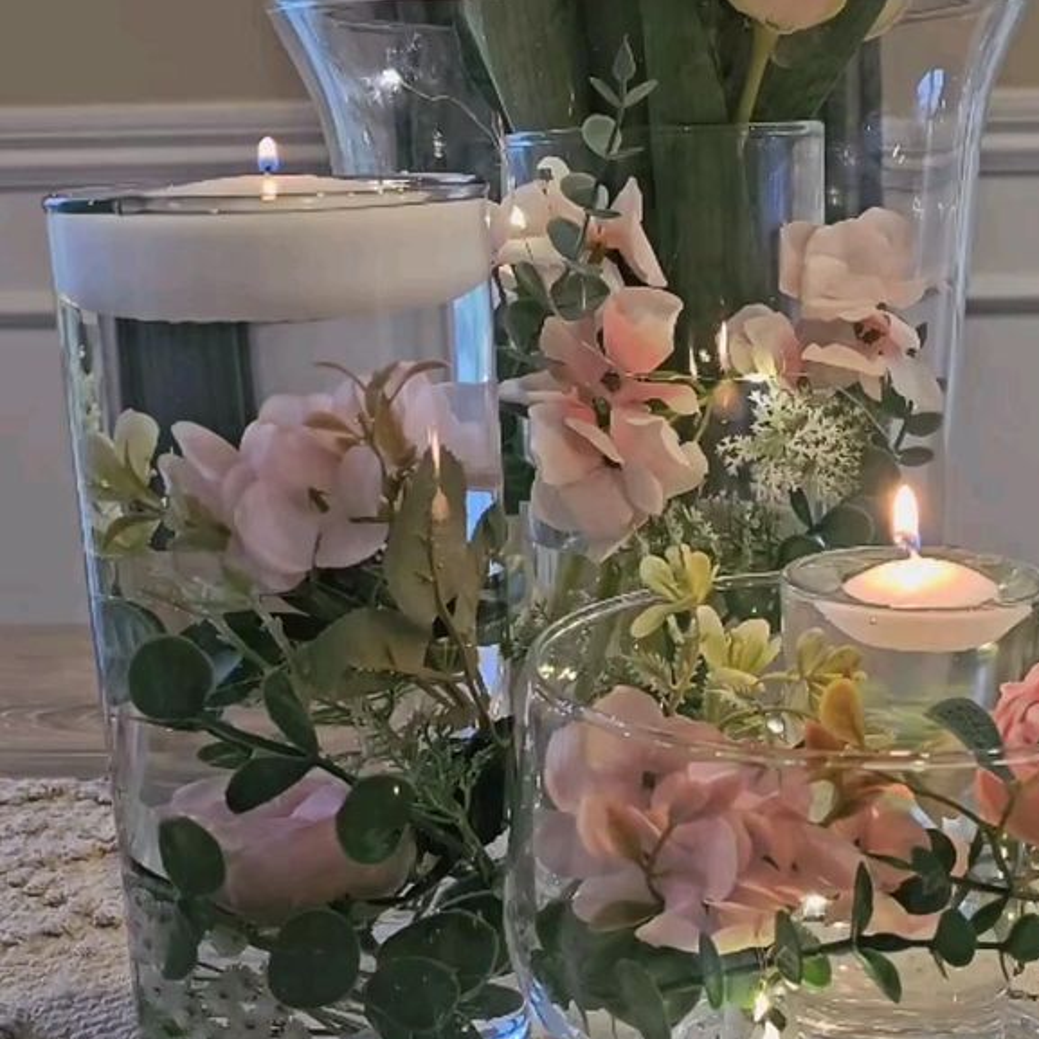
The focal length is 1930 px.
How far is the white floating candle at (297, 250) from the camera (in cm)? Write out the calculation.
Endpoints: (49, 250), (489, 250)
Physical span ≈ 11.1 cm
Apparent span = 489 - 49 = 440 px
Depth = focal length · physical span / apparent span = 1930 · 11.1 / 440 = 48.7 cm
